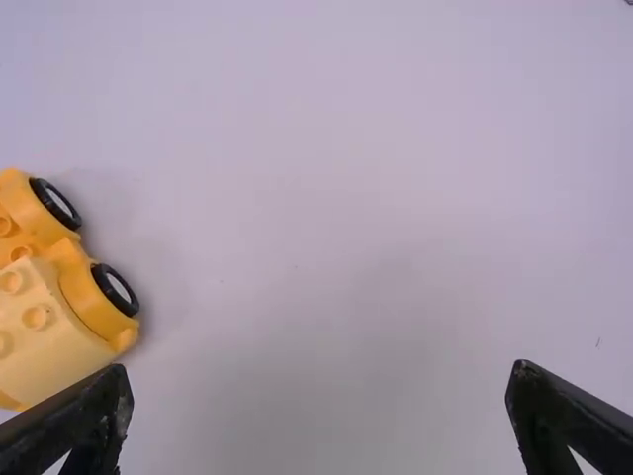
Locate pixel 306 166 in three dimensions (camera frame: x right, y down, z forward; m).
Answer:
(-0.006, -0.039, 0.202)

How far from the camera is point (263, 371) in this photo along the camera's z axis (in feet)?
0.588

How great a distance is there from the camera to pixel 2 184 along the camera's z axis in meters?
0.156

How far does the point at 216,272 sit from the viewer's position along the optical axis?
0.186 m

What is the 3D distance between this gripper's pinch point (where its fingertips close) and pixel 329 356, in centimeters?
9.1

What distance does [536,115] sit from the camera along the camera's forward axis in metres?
0.223

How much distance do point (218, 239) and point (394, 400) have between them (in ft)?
0.374

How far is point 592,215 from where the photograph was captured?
21.3 cm

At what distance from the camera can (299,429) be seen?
0.176 metres

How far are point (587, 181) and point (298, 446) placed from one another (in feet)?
0.688

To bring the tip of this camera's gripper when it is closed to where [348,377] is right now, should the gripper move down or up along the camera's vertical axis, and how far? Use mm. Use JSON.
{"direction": "down", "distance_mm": 29}

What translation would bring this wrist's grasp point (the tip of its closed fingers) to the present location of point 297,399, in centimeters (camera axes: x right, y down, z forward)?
(-1.0, 3.8, 8.4)

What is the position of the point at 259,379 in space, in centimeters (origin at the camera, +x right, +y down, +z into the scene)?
(-2.7, 6.3, 17.9)

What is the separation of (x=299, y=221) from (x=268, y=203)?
0.70 inches

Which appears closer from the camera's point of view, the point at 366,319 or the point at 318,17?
the point at 366,319

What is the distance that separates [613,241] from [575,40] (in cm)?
12.8

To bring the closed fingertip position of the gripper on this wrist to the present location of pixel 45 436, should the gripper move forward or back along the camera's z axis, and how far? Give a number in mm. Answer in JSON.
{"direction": "back", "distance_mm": 28}

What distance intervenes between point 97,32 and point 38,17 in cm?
3.1

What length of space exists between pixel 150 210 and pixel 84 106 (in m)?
0.066

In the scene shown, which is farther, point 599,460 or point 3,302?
point 3,302

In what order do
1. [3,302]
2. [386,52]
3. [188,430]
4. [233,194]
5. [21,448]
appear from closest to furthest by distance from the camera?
[21,448] → [3,302] → [188,430] → [233,194] → [386,52]

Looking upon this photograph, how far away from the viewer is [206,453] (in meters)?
0.170

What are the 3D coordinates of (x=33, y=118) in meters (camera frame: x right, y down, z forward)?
(-0.143, -0.062, 0.192)

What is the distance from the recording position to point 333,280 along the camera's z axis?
19.1cm

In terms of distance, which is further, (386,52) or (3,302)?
(386,52)

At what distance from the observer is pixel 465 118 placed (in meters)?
0.217

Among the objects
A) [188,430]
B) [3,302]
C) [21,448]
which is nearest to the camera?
[21,448]
